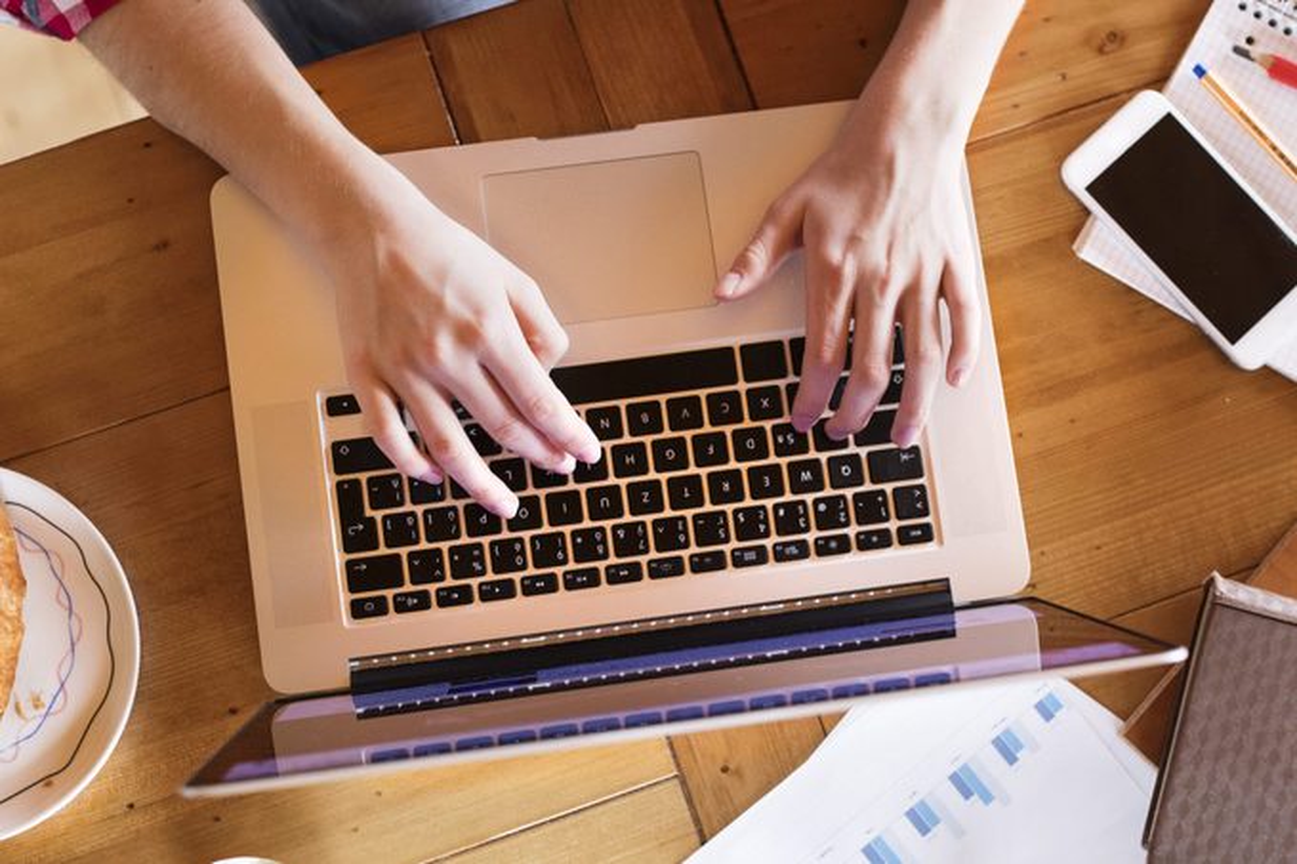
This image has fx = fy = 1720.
<question>how long is the keyboard key at x=647, y=376
Give it in mm. Tell me briefly.</question>
<answer>It's about 82 mm long.</answer>
<question>Which of these is bigger in the real scene: the laptop keyboard or the laptop screen at x=666, y=699? Tell me briefly.</question>
<answer>I'd go with the laptop screen.</answer>
<question>Work out how long the laptop hinge is. Give it in mm. Tell me briefly.</question>
<answer>Looks like 266 mm.</answer>
<question>What is the true 3D distance from the laptop screen at x=666, y=699 to the laptop hinge at x=653, y=637 in mm? Tell me briefly.</question>
<answer>approx 58 mm</answer>
